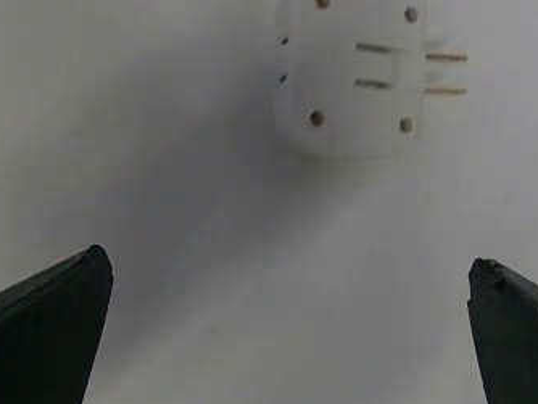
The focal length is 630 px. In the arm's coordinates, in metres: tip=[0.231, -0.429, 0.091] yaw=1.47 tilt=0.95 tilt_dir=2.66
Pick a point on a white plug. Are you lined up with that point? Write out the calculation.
White plug: at (358, 74)
Going straight down, the gripper lands at: (195, 242)
Gap right in the picture ~ 0.052 m
Gap up in the picture ~ 0.059 m
Picture right, in the arm's axes = (cos(yaw), sin(yaw)) = (cos(1.47), sin(1.47)) = (0.101, 0.995)
Picture up, in the arm's axes = (-sin(yaw), cos(yaw)) = (-0.995, 0.101)
Move = gap right * picture right + gap up * picture up = 0.052 * (0.101, 0.995) + 0.059 * (-0.995, 0.101) = (-0.053, 0.058) m
Goal = tip + move = (0.231, -0.429) + (-0.053, 0.058) = (0.178, -0.371) m
Distance to move = sqrt((-0.053)**2 + 0.058**2) = 0.079 m
Lined up (within 0.02 m)? 0.079 >= 0.02, so no
